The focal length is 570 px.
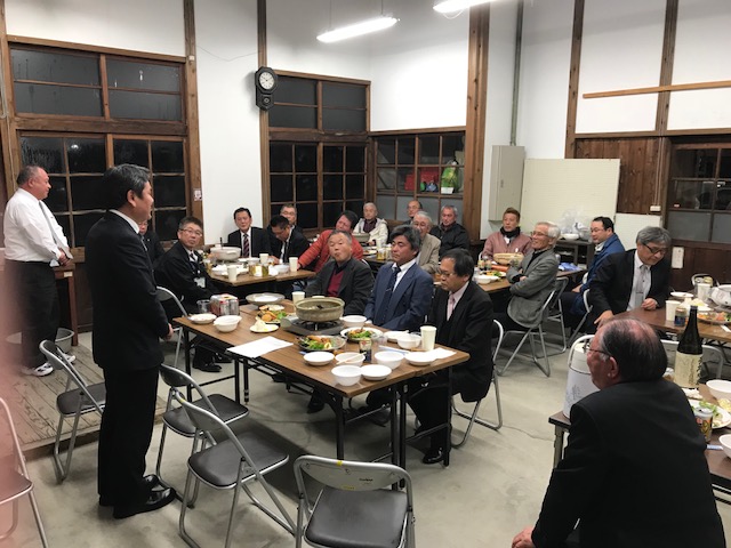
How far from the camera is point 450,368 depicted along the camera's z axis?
3.21m

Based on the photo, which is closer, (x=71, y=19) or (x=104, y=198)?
(x=104, y=198)

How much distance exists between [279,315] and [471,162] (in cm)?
431

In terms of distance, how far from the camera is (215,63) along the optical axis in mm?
6750

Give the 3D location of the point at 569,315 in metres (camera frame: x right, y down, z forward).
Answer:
(2.03, 0.42, 5.71)

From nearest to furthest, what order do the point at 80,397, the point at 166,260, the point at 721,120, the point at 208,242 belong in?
the point at 80,397
the point at 166,260
the point at 721,120
the point at 208,242

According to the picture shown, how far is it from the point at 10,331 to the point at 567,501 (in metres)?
1.55

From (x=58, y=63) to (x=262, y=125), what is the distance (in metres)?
2.34

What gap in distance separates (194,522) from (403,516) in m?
1.26

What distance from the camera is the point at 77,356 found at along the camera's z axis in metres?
4.97

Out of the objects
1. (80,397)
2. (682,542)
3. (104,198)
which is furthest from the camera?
(80,397)

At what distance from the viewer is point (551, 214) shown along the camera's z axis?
728 centimetres

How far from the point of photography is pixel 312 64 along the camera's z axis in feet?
25.2

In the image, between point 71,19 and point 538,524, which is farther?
point 71,19

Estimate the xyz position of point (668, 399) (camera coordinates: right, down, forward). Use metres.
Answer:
(0.86, 0.35, 1.62)

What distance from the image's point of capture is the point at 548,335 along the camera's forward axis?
19.9 ft

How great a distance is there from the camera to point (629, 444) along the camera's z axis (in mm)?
1524

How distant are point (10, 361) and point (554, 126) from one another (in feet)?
24.6

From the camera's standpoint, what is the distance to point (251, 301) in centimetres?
424

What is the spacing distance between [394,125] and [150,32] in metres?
3.45

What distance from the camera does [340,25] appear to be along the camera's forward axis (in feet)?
26.0

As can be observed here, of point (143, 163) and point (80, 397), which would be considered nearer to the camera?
point (80, 397)

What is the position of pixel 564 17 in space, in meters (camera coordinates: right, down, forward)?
(2.41, -3.10, 6.91)
